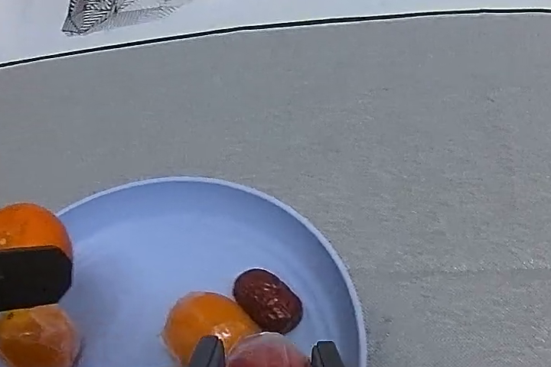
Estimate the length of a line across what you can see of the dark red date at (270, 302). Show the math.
Physical size ≈ 3.2 cm
Opposite edges: (242, 273), (294, 328)
Apparent size = √((294 − 242)² + (328 − 273)²) = 76 px
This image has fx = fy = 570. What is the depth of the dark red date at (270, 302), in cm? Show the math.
Distance from the camera = focal length × physical size / apparent size = 570 × 3.2 / 76 = 24.0 cm
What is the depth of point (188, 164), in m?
0.324
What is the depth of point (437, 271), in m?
0.247
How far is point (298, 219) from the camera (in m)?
0.249
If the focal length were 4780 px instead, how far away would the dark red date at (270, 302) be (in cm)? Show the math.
Distance from the camera = focal length × physical size / apparent size = 4780 × 3.2 / 76 = 201.3 cm
